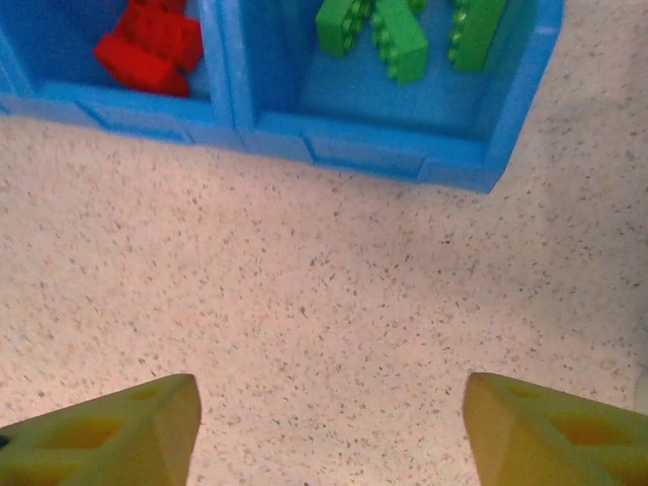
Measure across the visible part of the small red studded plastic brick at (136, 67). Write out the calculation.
True size ~ 7.2 cm
Opposite edges: (94, 48), (189, 92)
Size in the image = sqrt((189 - 94)**2 + (92 - 48)**2) = 105 px
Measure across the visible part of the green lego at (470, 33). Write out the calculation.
True size ~ 2.6 cm
Opposite edges: (452, 31), (493, 36)
Size in the image = sqrt((493 - 452)**2 + (36 - 31)**2) = 41 px
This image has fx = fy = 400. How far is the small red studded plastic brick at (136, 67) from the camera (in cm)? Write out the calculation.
Distance from the camera = focal length * true size / size in the image = 400 * 7.2 / 105 = 27.4 cm
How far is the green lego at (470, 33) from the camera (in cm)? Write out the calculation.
Distance from the camera = focal length * true size / size in the image = 400 * 2.6 / 41 = 25.4 cm
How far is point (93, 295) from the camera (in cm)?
27.3
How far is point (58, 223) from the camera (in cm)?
29.2
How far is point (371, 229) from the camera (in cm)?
26.3
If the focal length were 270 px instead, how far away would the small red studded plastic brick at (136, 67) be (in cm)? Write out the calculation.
Distance from the camera = focal length * true size / size in the image = 270 * 7.2 / 105 = 18.5 cm
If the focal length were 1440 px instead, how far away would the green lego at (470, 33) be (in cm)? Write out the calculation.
Distance from the camera = focal length * true size / size in the image = 1440 * 2.6 / 41 = 91.3 cm
